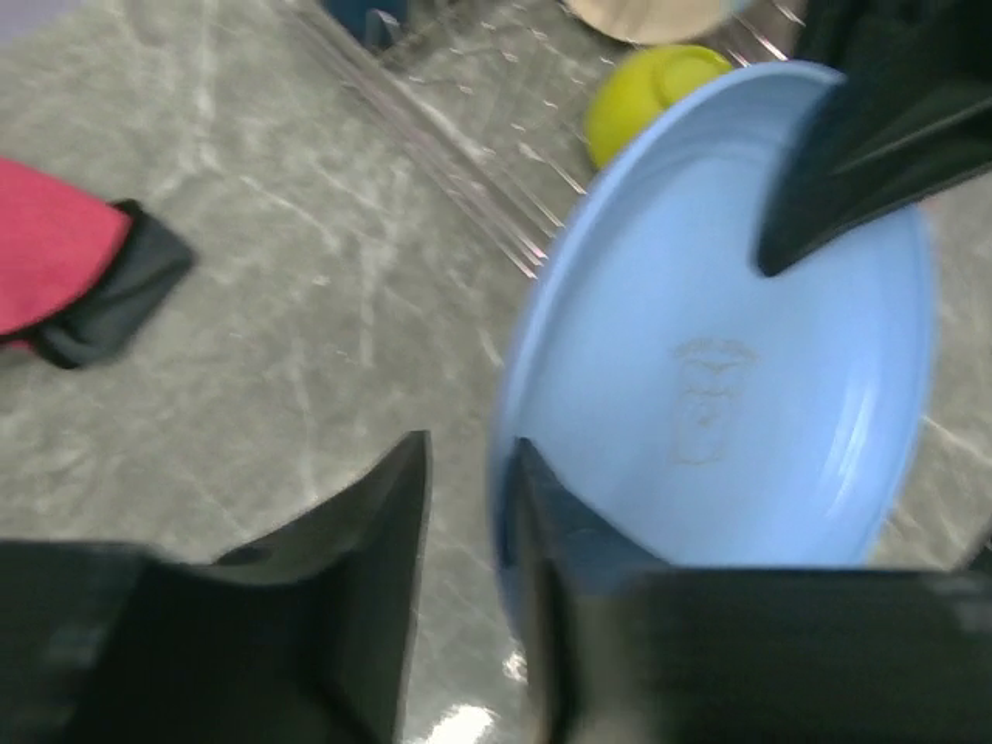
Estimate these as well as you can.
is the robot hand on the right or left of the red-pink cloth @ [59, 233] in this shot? right
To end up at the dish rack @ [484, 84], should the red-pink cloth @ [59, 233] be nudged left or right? right
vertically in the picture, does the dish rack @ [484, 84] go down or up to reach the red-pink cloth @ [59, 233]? down
